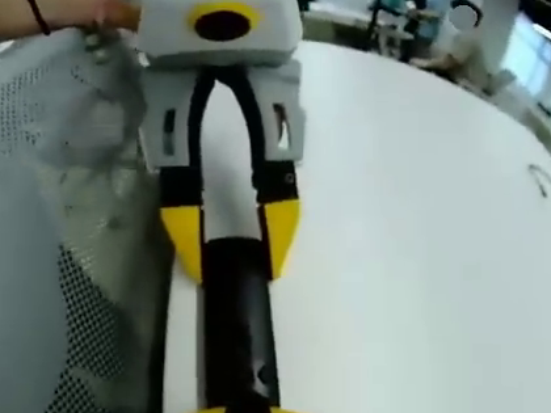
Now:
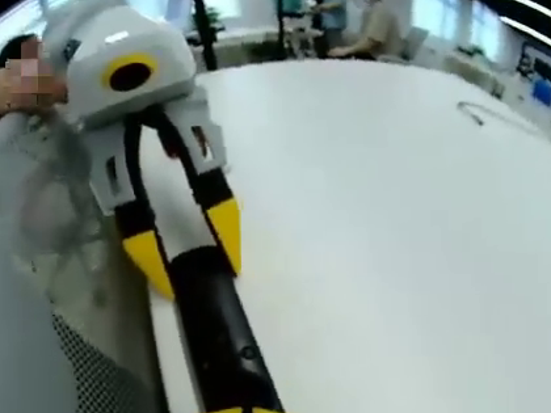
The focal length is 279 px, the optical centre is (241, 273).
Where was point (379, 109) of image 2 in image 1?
[455, 141]
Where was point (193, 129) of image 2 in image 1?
[275, 106]
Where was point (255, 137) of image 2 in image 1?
[328, 124]
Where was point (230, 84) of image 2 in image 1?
[312, 60]
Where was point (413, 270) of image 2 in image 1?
[441, 328]
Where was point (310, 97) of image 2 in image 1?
[391, 102]
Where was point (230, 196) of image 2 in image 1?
[294, 196]
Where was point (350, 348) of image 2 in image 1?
[360, 388]
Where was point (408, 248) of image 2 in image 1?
[444, 303]
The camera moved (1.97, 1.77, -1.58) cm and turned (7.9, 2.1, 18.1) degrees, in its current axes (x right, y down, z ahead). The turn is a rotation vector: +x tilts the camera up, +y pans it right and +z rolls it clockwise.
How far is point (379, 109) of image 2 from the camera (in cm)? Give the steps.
Same point in image 1: (455, 141)
Lens distortion: too large to triangulate
Depth ≈ 35.3 cm
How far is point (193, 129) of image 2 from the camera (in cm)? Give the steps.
Same point in image 1: (275, 106)
Lens distortion: too large to triangulate
Depth ≈ 16.0 cm
